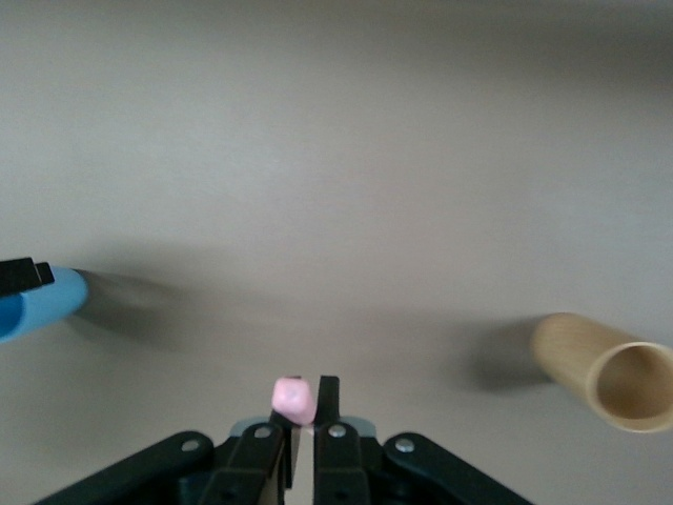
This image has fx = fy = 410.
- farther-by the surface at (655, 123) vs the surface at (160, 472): 34.6 cm.
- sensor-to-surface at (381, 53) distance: 46.3 cm.
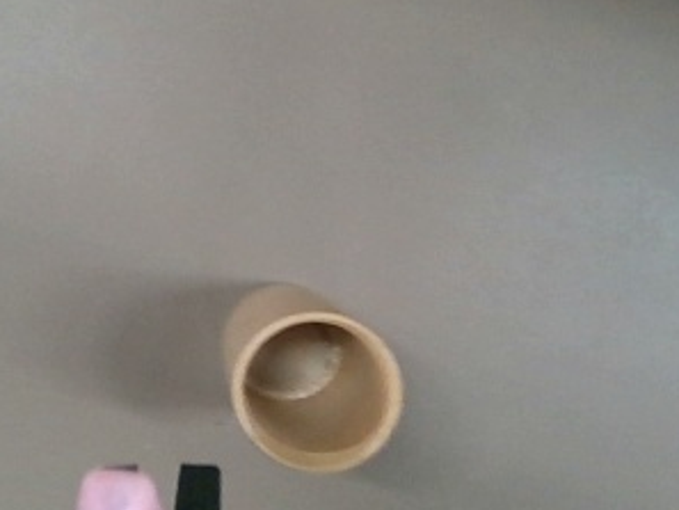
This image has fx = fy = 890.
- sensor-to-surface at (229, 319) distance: 54.5 cm.
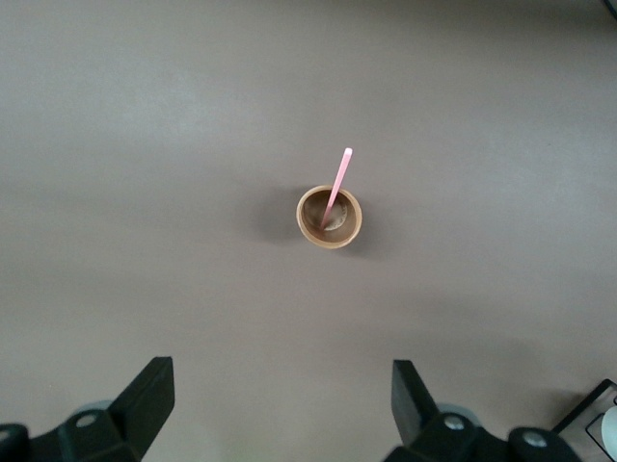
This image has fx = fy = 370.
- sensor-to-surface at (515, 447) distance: 9.4 cm.
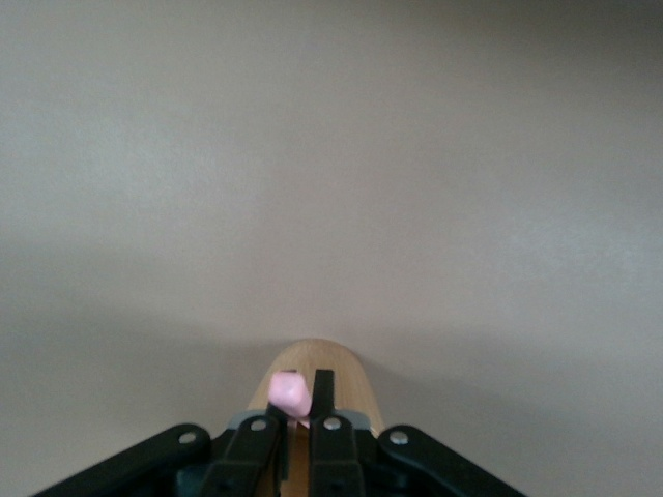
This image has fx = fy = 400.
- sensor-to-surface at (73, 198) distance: 30.3 cm.
